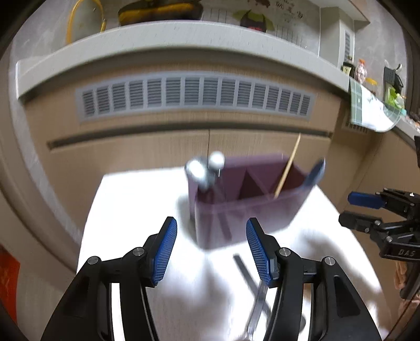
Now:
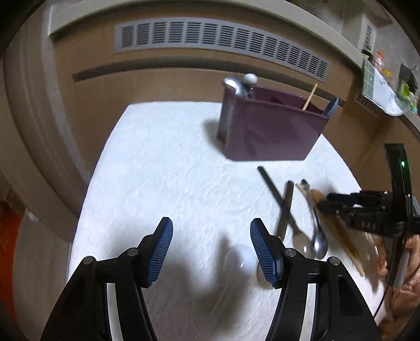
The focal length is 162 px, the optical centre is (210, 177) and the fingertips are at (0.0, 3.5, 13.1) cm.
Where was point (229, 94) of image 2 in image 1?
[192, 182]
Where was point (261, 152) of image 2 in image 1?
[237, 232]
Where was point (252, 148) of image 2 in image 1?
[227, 229]
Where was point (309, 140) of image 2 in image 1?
[294, 208]
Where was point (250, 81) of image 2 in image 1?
[214, 166]
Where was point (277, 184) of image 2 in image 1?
[253, 273]
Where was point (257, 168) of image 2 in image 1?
[232, 256]
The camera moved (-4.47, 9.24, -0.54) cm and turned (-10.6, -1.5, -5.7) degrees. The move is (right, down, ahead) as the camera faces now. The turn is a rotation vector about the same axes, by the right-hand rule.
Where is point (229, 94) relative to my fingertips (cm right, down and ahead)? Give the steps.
Same point in image 1: (192, 182)
Lens distortion: too large to triangulate
Estimated depth ≈ 20.8 cm
Right of the camera ≈ 2.6 cm
Down from the camera ≈ -11.7 cm
From the fingertips = (right, down, depth) - fingertips = (2.6, -11.7, 20.8) - (0.0, 3.5, 13.1) = (2.6, -15.2, 7.7) cm
Is that point where the fingertips would close? no
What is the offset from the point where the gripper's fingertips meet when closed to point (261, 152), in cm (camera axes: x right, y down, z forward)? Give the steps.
Same point in image 1: (237, 232)
Lens distortion: too large to triangulate
Estimated depth ≈ 24.7 cm
Right of the camera ≈ 8.1 cm
Down from the camera ≈ -3.9 cm
From the fingertips = (right, down, depth) - fingertips = (8.1, -3.9, 24.7) - (0.0, 3.5, 13.1) = (8.1, -7.4, 11.6) cm
Is that point where the fingertips would close? no
